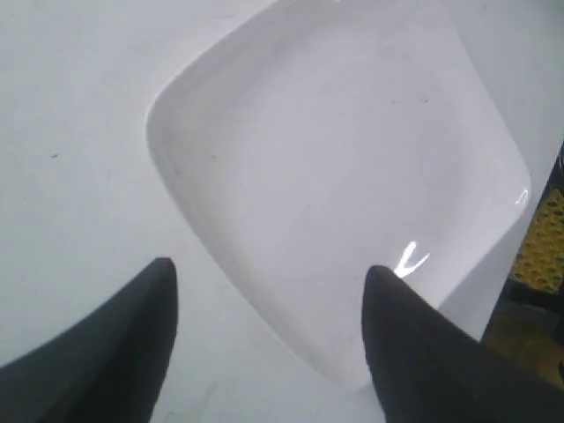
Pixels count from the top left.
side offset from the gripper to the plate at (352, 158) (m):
right 0.052
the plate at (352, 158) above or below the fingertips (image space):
above
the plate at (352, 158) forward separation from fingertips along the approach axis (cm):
18.6
